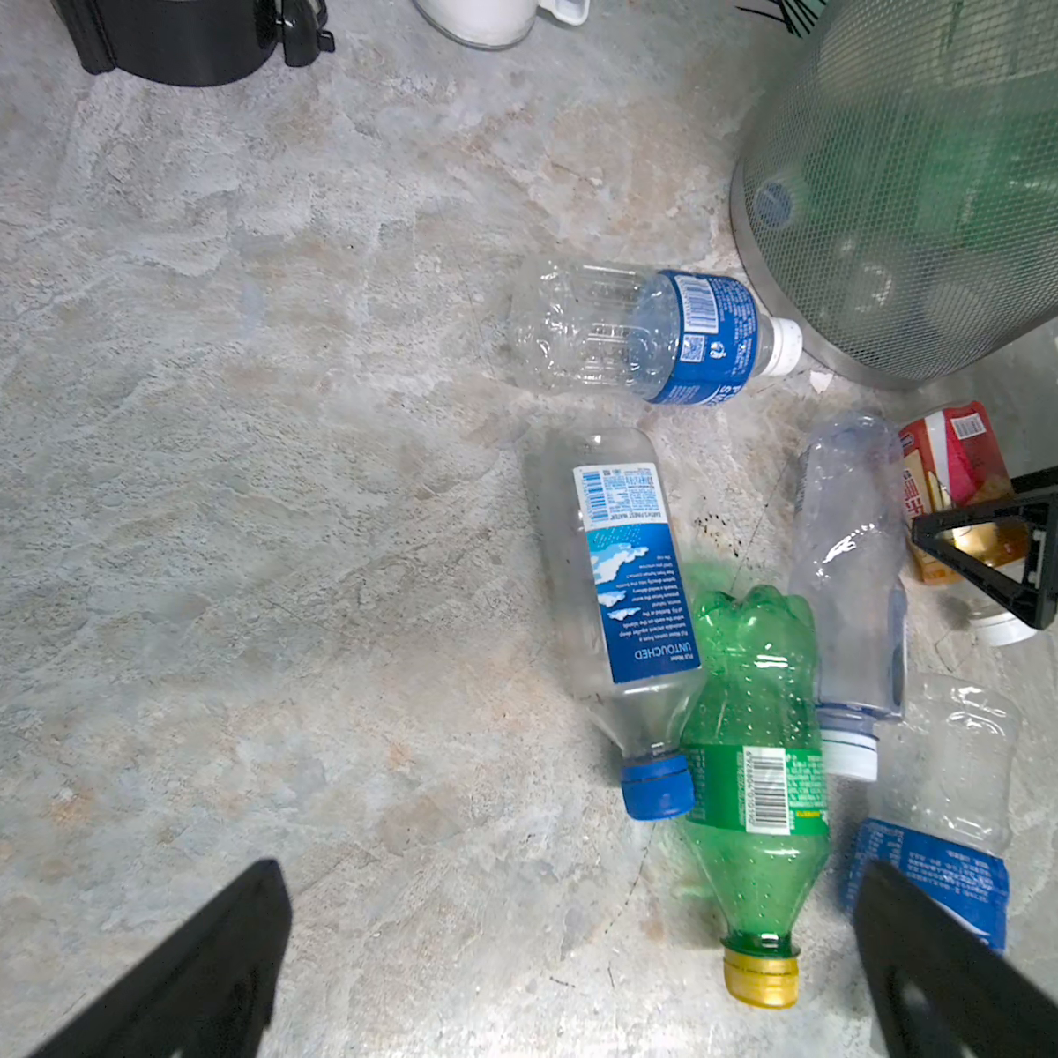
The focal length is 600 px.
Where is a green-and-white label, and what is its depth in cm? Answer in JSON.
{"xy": [756, 784], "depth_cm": 24.5}
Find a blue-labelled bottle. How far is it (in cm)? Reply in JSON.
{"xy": [668, 336], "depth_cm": 29.3}
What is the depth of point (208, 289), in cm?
28.4
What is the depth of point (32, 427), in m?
0.246
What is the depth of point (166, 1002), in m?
0.065
